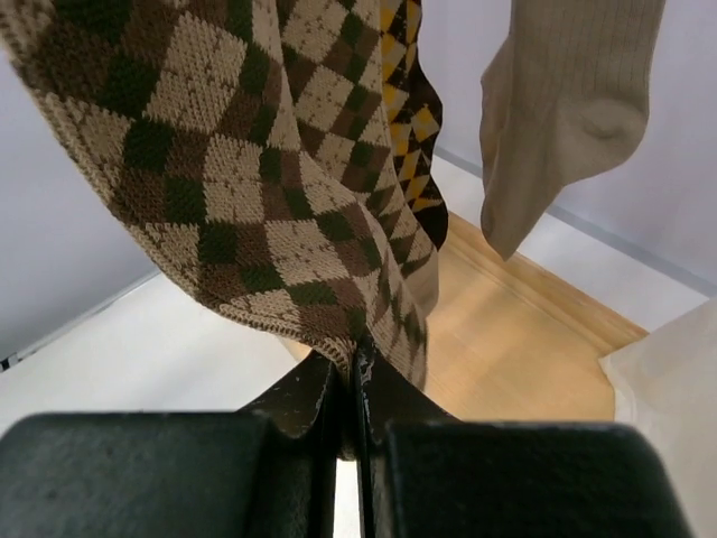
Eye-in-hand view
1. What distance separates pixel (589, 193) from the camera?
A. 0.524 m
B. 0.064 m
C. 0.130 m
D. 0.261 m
A
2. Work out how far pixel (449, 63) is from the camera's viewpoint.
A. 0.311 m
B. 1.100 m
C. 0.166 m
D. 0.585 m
D
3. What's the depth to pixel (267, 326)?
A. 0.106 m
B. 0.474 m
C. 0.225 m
A
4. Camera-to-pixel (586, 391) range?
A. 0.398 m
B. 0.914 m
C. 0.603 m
A
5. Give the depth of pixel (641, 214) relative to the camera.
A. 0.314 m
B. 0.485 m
B
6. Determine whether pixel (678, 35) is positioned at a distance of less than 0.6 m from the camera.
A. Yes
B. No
A
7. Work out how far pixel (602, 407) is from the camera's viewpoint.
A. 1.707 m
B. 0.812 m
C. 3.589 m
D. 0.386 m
D
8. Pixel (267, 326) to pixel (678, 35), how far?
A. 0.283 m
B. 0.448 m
B
